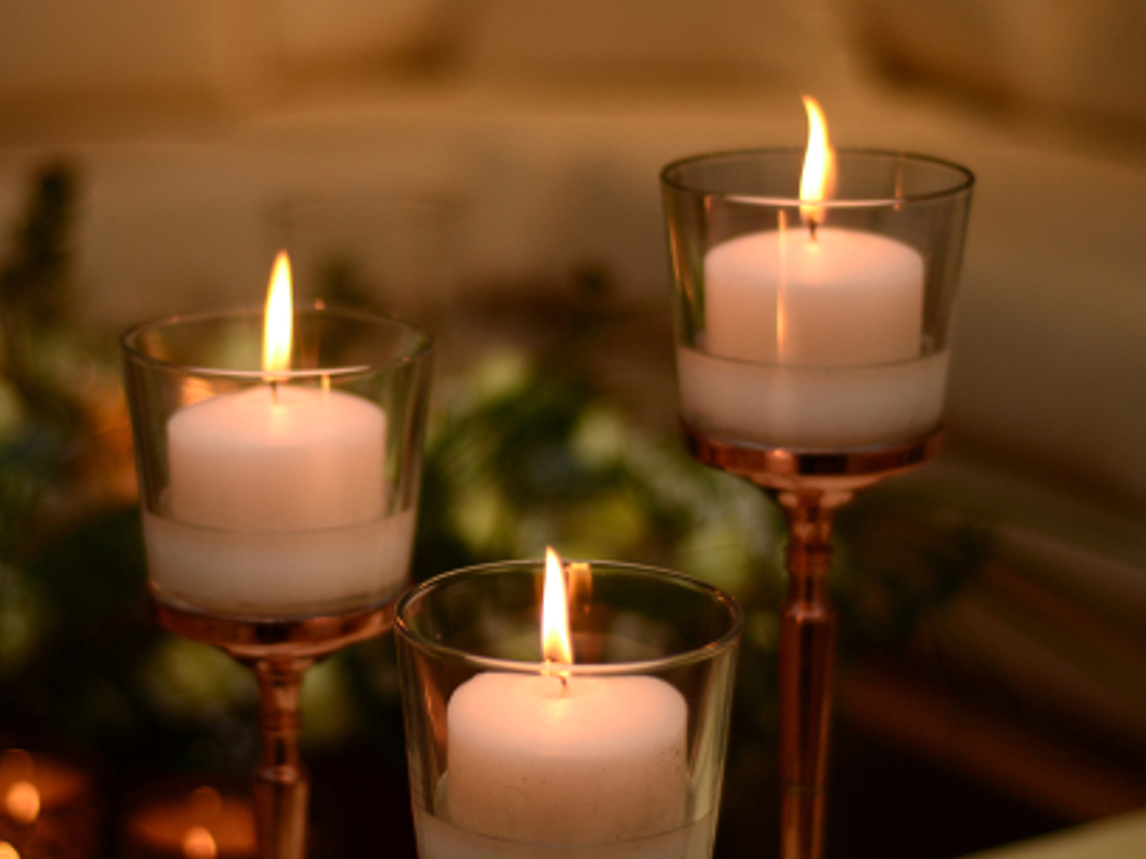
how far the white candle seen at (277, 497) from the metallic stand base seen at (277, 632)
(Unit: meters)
Around 0.031m.
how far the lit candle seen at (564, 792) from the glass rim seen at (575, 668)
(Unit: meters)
Around 0.034m.
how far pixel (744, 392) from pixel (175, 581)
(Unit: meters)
Around 0.144m.
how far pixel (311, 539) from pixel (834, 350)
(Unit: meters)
Around 0.132m.
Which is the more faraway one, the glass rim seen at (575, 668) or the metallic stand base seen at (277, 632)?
The more distant is the metallic stand base.
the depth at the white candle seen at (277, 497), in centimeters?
Roughly 59.6cm.
